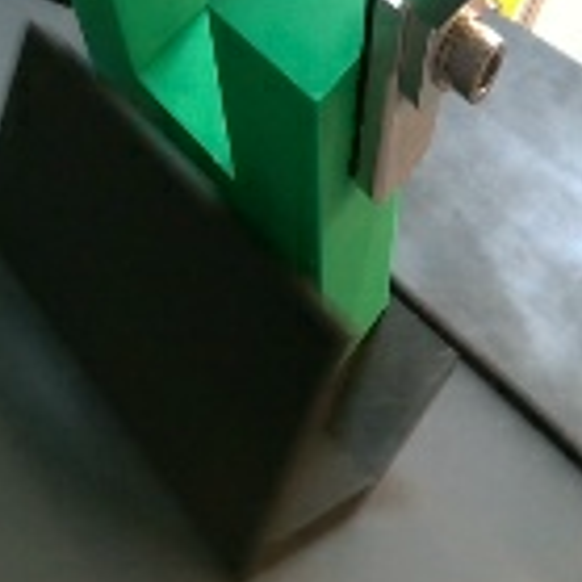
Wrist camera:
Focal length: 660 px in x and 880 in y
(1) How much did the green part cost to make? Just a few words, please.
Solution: Can't tell from the photo.
(2) Which is the more distant of the spot at <437, 35> and the spot at <77, 357>?
Solution: the spot at <77, 357>
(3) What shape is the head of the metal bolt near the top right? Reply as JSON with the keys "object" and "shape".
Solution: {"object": "bolt head", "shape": "cylindrical"}
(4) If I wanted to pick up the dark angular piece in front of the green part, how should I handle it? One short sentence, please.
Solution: Grip it firmly by its flat faces and be careful around its edges and corners.
